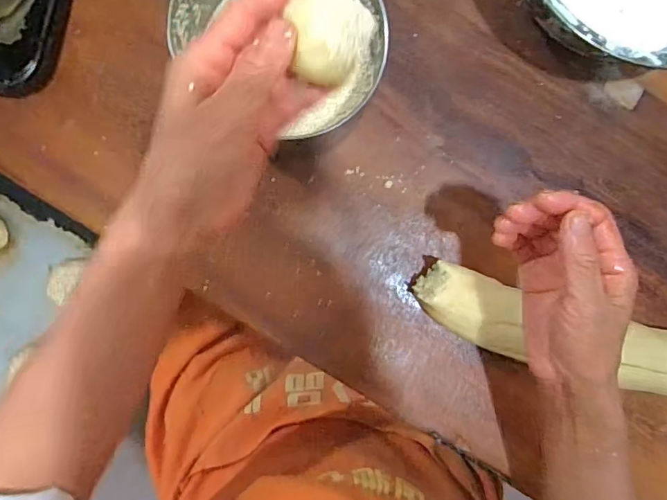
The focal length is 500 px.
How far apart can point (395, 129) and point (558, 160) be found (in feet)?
0.470

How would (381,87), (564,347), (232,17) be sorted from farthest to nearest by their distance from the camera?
(381,87), (564,347), (232,17)

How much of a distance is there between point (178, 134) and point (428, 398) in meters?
0.296

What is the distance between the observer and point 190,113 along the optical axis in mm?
227

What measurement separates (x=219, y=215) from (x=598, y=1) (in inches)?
15.52

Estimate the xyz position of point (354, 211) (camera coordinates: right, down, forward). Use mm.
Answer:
(17, -32, 411)

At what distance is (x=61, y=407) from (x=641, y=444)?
46.3 centimetres

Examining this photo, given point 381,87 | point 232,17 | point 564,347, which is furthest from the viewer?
point 381,87

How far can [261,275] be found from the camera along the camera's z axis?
0.408m

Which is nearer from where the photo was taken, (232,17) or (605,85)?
(232,17)

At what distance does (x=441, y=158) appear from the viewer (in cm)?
41.0

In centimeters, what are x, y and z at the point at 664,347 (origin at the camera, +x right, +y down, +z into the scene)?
(28.9, 8.5, 41.6)

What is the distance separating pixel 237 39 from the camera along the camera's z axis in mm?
240

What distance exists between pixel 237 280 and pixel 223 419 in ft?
0.640

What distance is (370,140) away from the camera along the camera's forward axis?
1.337 ft

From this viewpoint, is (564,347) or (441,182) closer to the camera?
(564,347)

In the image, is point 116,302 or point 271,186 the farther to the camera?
point 271,186

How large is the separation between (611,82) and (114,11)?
41.7 cm

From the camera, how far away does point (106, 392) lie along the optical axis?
0.283m

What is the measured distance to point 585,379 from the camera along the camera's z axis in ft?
0.910

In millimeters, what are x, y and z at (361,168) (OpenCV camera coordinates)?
(23, -66, 408)

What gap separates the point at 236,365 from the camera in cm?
53.9

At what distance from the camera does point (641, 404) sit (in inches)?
16.81
